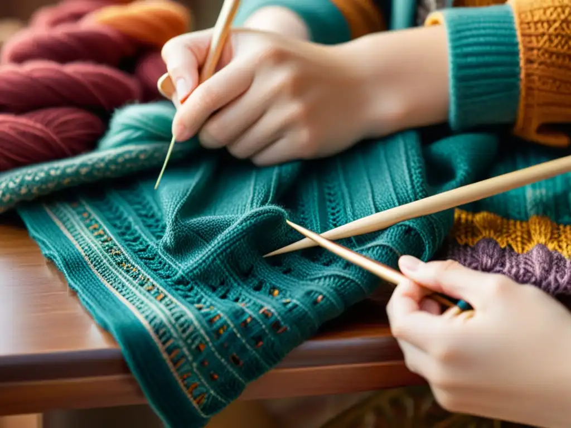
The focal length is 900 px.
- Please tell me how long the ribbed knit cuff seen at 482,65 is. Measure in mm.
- around 81 mm
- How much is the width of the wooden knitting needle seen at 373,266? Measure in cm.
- 0.6 cm or so.
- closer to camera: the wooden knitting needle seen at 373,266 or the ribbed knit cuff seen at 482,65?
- The wooden knitting needle, it seems.
